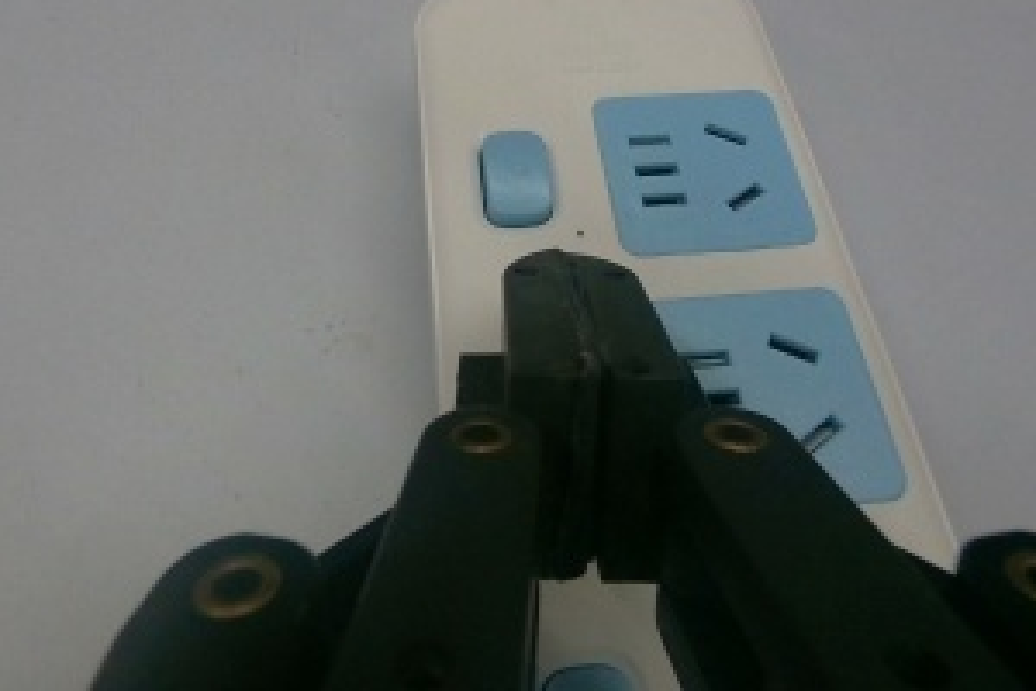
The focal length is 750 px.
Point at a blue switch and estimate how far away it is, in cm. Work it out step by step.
Pixel: (516, 150)
Edges: (481, 179), (550, 179)
Apparent span = 550 - 481 = 69 px
Physical span ≈ 1.2 cm
Distance = focal length × physical span / apparent span = 750 × 1.2 / 69 = 13.0 cm
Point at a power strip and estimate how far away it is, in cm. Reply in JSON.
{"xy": [616, 146], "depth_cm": 13.2}
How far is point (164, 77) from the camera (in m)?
0.176
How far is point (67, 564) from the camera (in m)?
0.124
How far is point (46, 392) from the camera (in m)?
0.138
